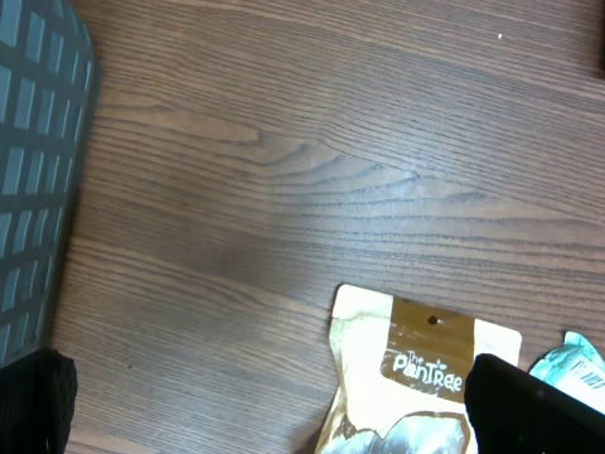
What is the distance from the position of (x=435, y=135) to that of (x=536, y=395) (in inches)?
11.06

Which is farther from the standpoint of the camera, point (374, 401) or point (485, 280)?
point (485, 280)

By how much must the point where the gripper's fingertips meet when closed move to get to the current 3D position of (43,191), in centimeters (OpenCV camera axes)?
(-16.1, -5.8, 15.9)

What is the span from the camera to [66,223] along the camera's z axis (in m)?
0.309

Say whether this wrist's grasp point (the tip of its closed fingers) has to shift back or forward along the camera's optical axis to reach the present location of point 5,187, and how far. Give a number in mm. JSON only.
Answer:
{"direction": "forward", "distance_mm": 113}

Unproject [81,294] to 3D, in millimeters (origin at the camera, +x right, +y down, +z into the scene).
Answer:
(-185, 56, 326)

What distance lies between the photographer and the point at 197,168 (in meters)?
0.323

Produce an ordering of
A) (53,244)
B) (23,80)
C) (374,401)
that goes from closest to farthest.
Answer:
(23,80) < (53,244) < (374,401)

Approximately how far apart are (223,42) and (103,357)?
0.910ft

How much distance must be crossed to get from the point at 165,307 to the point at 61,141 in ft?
0.491

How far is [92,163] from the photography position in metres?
0.318

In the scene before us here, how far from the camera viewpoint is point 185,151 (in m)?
0.321

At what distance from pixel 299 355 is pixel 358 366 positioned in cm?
5.0

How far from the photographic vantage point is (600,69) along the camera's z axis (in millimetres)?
335

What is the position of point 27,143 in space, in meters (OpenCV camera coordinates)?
(-0.158, -0.048, 0.221)

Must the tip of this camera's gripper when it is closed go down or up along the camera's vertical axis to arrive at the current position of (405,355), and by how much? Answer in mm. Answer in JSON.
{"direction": "down", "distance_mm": 63}

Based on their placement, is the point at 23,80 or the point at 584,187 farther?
the point at 584,187

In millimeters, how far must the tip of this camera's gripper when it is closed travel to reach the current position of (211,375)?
267

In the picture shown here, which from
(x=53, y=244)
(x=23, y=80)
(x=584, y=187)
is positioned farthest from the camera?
(x=584, y=187)

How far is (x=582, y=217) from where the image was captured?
1.123ft

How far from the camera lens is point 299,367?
0.340 meters

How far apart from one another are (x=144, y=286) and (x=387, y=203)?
0.686ft

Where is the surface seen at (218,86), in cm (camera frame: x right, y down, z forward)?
(-6.7, -11.1, 31.9)

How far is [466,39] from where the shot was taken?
1.076 ft

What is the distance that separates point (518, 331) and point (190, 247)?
27.5cm

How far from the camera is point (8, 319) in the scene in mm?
241
